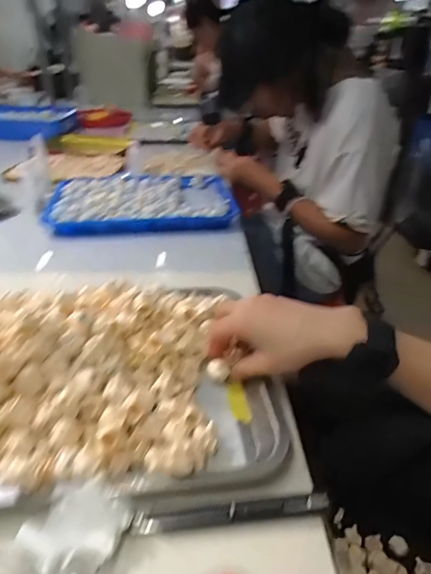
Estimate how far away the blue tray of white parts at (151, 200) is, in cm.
77.5
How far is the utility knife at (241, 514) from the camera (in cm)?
28.5
